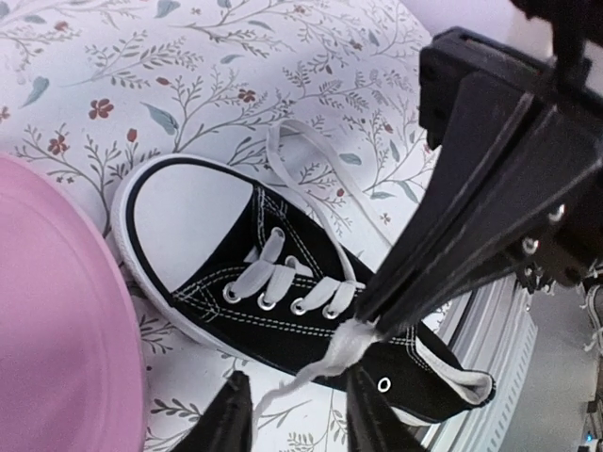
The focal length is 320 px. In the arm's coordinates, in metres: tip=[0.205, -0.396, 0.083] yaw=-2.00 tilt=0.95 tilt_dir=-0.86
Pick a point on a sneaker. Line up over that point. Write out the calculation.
Sneaker: at (241, 270)
Going straight down, the gripper lands at: (227, 367)
Gap right in the image ~ -0.007 m (as if seen from straight overhead; perspective puts the point's pixel right of the landing spot)
Gap up in the image ~ 0.044 m
Image right, in the arm's axes = (cos(yaw), sin(yaw)) = (cos(-2.00), sin(-2.00)) = (-0.416, -0.909)
Image up, in the arm's axes = (-sin(yaw), cos(yaw)) = (0.909, -0.416)
Move = gap right * image right + gap up * image up = -0.007 * (-0.416, -0.909) + 0.044 * (0.909, -0.416) = (0.043, -0.012) m
New position = tip + move = (0.205, -0.396) + (0.043, -0.012) = (0.248, -0.408) m
Length of the move = sqrt(0.043**2 + (-0.012)**2) = 0.045 m
Lined up already (within 0.02 m)? 0.045 >= 0.02, so no
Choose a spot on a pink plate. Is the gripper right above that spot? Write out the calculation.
Pink plate: at (72, 374)
Going straight down, the gripper lands at: (227, 367)
Gap right in the image ~ -0.080 m
Gap up in the image ~ -0.011 m
Image right, in the arm's axes = (cos(yaw), sin(yaw)) = (cos(-2.00), sin(-2.00)) = (-0.416, -0.909)
Image up, in the arm's axes = (-sin(yaw), cos(yaw)) = (0.909, -0.416)
Move = gap right * image right + gap up * image up = -0.080 * (-0.416, -0.909) + (-0.011) * (0.909, -0.416) = (0.023, 0.077) m
New position = tip + move = (0.205, -0.396) + (0.023, 0.077) = (0.228, -0.319) m
Length of the move = sqrt(0.023**2 + 0.077**2) = 0.080 m
Lined up (within 0.02 m)? 0.080 >= 0.02, so no
